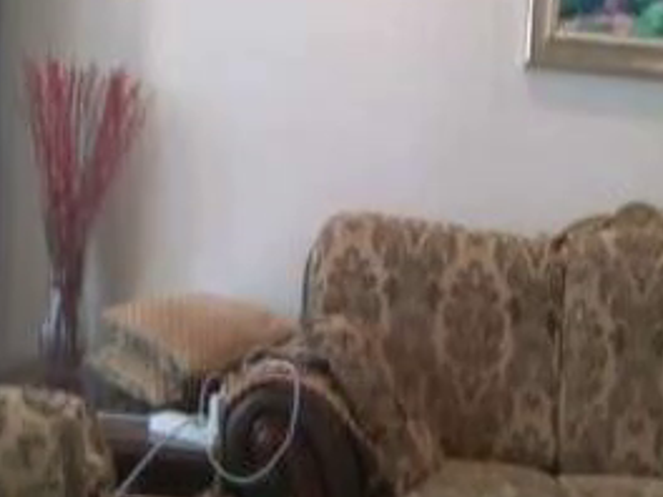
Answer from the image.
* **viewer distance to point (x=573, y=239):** 2.475 metres
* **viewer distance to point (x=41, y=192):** 2.838 metres
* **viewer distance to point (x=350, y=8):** 2.741 metres
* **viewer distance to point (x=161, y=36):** 2.796 metres
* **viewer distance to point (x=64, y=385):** 2.399 metres
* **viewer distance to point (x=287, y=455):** 1.817 metres
